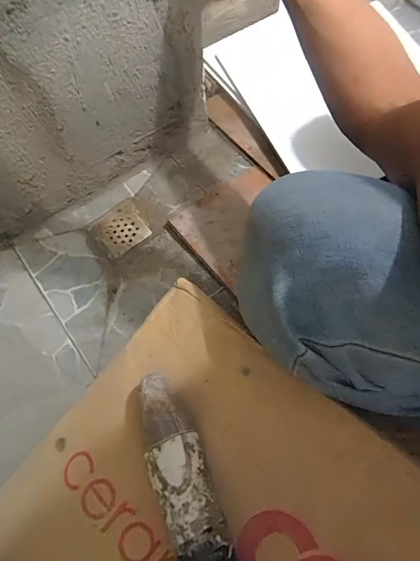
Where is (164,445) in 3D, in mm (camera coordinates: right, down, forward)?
(-29, 104, 220)

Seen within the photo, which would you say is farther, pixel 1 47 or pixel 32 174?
pixel 32 174

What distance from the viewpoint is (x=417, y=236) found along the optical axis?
0.205 meters

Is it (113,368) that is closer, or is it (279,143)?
(113,368)

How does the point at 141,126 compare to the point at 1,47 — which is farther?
the point at 141,126

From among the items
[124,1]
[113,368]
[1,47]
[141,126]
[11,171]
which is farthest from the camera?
[141,126]

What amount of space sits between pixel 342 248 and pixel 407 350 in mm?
72

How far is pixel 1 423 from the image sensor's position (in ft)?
1.729

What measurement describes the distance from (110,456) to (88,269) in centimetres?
41.8

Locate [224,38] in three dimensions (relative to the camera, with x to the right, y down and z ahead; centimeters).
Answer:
(3.0, -51.2, 74.1)

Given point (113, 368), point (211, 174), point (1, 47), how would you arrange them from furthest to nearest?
point (211, 174), point (1, 47), point (113, 368)

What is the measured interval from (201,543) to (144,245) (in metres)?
0.512

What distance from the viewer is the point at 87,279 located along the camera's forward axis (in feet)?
2.013

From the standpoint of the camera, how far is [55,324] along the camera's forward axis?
576 millimetres

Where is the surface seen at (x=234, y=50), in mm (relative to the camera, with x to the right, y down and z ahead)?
(50, -480, 731)

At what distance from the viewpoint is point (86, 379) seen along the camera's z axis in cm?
53.4

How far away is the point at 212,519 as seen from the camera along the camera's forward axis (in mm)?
200

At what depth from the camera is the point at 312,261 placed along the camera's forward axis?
0.629 ft

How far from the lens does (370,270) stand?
187 mm

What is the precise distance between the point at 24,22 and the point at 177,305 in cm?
38.1

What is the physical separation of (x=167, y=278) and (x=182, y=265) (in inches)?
1.33

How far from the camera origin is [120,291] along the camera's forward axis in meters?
0.603

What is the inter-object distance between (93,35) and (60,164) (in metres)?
0.196
